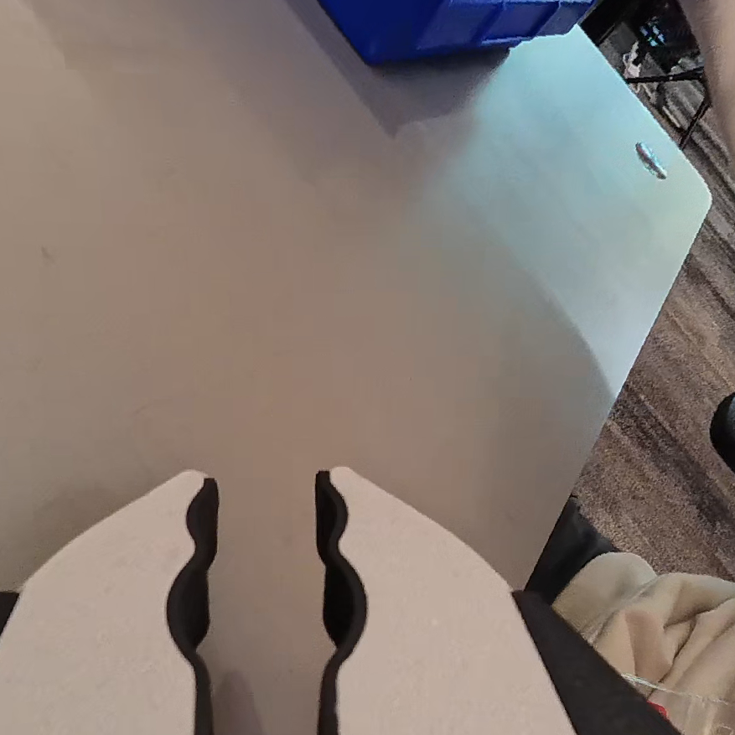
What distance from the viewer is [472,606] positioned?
8.9cm

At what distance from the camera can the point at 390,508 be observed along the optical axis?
0.111 meters

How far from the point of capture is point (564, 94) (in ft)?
1.854

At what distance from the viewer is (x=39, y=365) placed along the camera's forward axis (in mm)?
186

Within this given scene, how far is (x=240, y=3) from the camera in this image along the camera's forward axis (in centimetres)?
35.7

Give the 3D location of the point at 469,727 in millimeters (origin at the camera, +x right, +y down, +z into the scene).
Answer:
(11, 40, 69)

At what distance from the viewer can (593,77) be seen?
62.5 cm

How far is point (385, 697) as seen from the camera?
0.235ft

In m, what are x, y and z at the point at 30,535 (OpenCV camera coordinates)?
(-0.085, 0.042, 0.156)

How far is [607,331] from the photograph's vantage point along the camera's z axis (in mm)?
414

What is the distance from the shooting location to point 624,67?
11.018 feet

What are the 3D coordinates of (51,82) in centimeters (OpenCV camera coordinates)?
(-11.2, -9.5, 25.2)
